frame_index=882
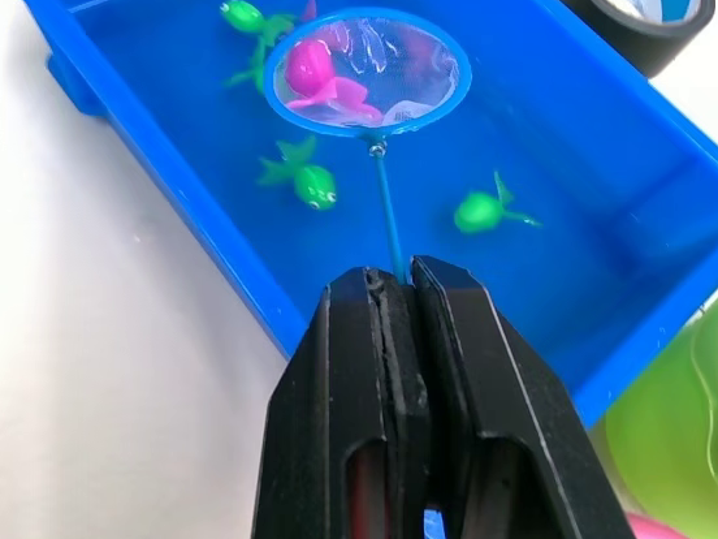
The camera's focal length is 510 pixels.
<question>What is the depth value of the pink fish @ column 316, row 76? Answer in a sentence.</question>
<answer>I'd say 19.0 cm.</answer>
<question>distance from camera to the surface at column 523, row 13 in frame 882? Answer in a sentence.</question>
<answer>It's 24.6 cm away.</answer>
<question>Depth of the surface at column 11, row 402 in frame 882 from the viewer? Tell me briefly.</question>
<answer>Estimated at 22.0 cm.</answer>
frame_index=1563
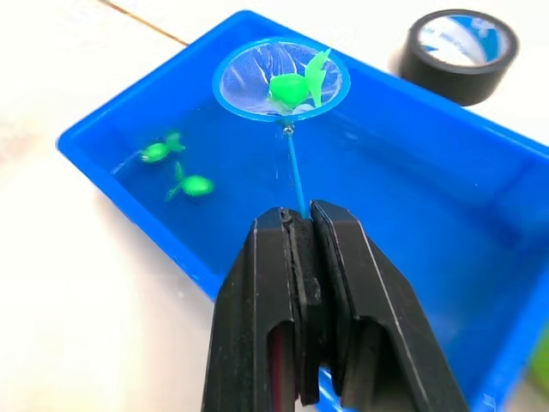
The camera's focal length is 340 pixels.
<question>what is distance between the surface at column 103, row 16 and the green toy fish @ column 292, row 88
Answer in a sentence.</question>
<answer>It comes to 41.4 cm.</answer>
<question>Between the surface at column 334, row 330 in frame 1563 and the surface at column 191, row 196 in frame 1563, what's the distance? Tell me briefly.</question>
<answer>About 21.8 cm, straight-line.</answer>
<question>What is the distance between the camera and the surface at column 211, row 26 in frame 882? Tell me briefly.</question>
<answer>Close to 27.1 cm.</answer>
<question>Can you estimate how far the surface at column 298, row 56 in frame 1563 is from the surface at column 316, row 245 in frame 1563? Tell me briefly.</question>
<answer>About 14.4 cm apart.</answer>
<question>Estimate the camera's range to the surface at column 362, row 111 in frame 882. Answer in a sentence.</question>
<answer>I'd estimate 18.4 cm.</answer>
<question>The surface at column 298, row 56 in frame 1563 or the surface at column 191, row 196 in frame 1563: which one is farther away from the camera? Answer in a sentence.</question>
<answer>The surface at column 191, row 196 in frame 1563 is farther.</answer>
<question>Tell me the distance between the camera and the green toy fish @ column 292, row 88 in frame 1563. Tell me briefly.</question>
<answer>Estimated at 18.0 cm.</answer>
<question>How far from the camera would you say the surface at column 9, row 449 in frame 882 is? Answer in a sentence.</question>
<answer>It's roughly 21.2 cm from the lens.</answer>
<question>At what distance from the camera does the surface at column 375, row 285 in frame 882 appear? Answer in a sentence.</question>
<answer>The surface at column 375, row 285 in frame 882 sits about 7.9 cm away.</answer>
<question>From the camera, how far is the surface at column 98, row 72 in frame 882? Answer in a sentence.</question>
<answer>The camera is 19.0 cm from the surface at column 98, row 72 in frame 882.</answer>
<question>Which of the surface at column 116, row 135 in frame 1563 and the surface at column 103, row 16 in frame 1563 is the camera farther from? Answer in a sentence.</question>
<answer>The surface at column 103, row 16 in frame 1563 is farther.</answer>
